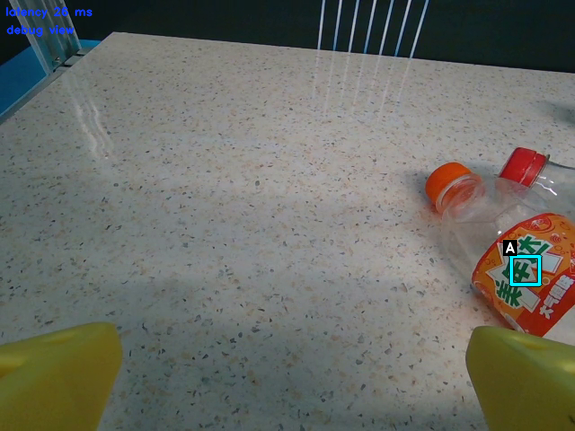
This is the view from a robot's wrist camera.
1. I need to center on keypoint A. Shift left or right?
right
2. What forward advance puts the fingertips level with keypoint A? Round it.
about 6 cm
